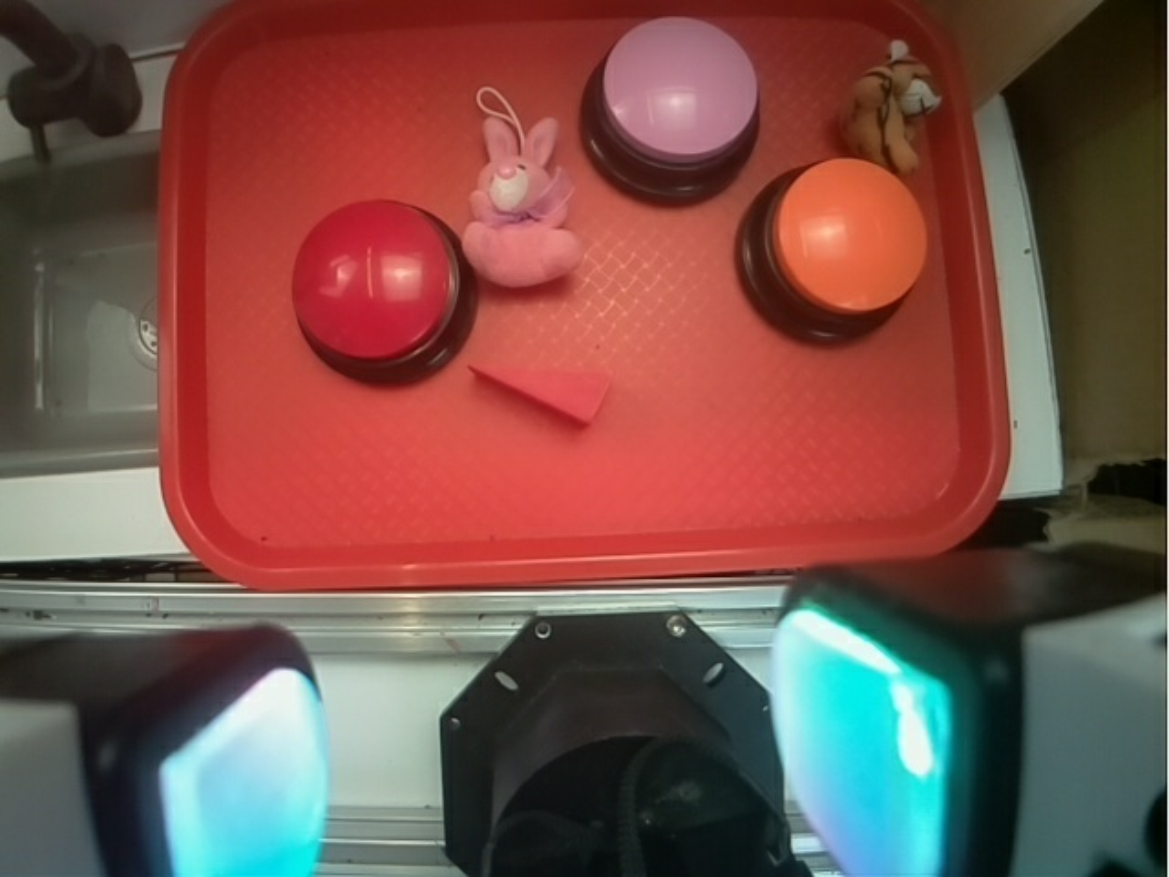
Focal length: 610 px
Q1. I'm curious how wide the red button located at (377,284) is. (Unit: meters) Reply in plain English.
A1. To grasp the red button located at (377,284), the gripper must open about 0.078 meters.

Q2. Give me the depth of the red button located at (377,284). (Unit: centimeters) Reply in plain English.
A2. From the viewpoint of this photo, the red button located at (377,284) is 26.8 centimeters away.

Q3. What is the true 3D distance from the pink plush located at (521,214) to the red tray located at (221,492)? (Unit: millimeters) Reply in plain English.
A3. The pink plush located at (521,214) and the red tray located at (221,492) sit about 202 millimeters from each other.

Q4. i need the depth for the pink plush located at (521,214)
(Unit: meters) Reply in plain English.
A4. From the lens, the pink plush located at (521,214) is about 0.273 meters away.

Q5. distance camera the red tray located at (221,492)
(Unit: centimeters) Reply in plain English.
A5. Measured from the camera, the red tray located at (221,492) is 29.9 centimeters away.

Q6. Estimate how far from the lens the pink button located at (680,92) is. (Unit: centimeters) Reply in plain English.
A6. The depth of the pink button located at (680,92) is 26.6 centimeters.

